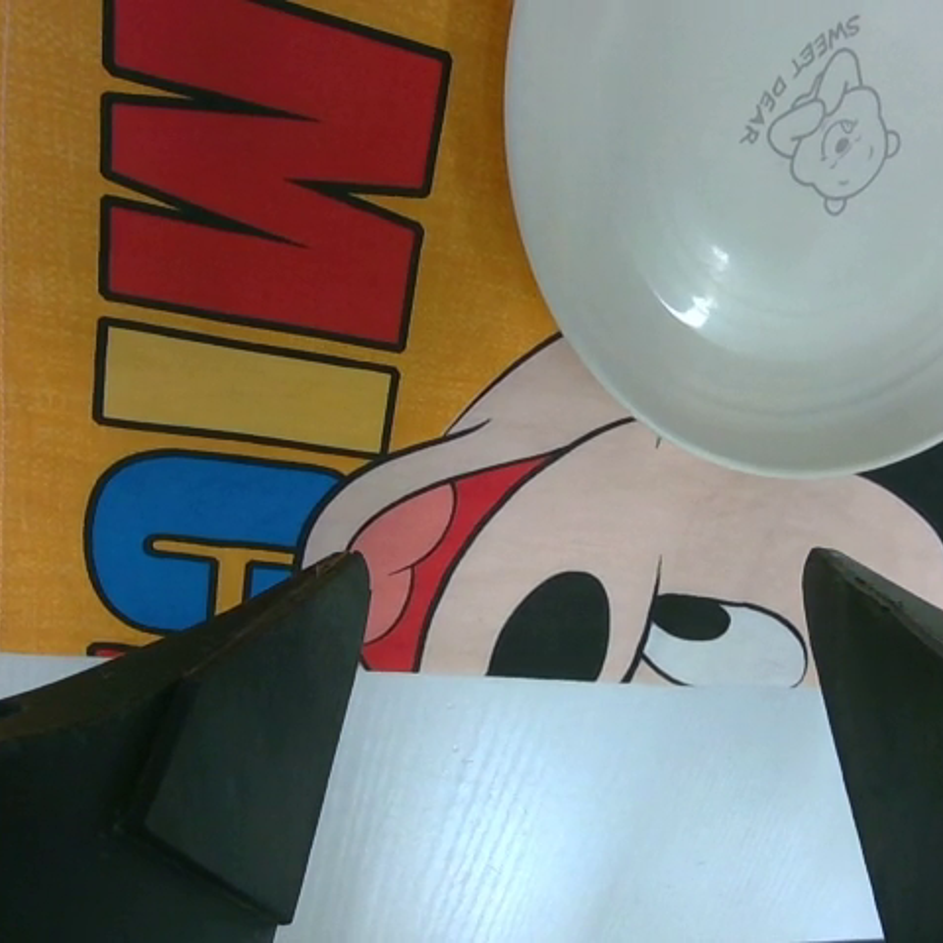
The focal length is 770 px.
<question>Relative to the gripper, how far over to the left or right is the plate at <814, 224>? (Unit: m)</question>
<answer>Right 0.068 m.</answer>
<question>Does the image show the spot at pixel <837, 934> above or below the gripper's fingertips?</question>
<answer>Below.</answer>
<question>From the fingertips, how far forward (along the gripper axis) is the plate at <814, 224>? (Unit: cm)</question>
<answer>12.2 cm.</answer>
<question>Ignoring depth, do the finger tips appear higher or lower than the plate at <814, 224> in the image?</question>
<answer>Lower.</answer>
